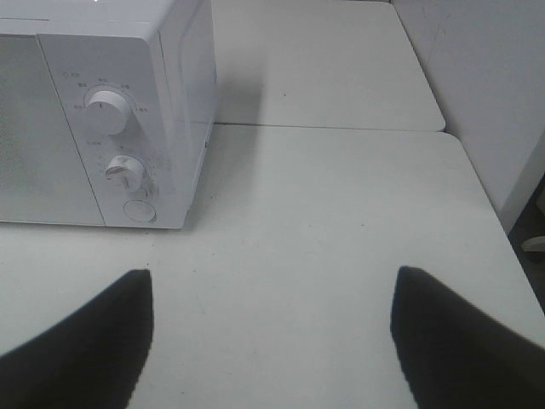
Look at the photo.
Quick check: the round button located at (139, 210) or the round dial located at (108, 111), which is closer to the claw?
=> round dial
